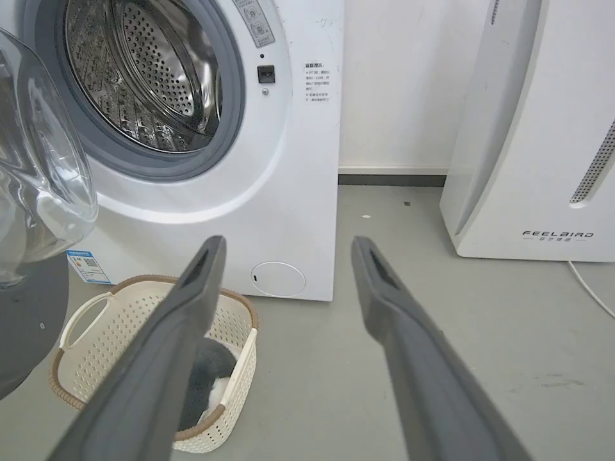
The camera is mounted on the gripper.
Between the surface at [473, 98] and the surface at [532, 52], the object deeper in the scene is the surface at [473, 98].
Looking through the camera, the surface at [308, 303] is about 71.6 cm away.
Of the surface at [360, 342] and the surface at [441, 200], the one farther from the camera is the surface at [441, 200].
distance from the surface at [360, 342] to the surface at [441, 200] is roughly 49.2 cm
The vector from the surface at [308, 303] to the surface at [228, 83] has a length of 48.2 cm.
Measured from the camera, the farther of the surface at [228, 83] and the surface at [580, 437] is the surface at [580, 437].
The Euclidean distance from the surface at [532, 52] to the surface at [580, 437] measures 60.6 cm.
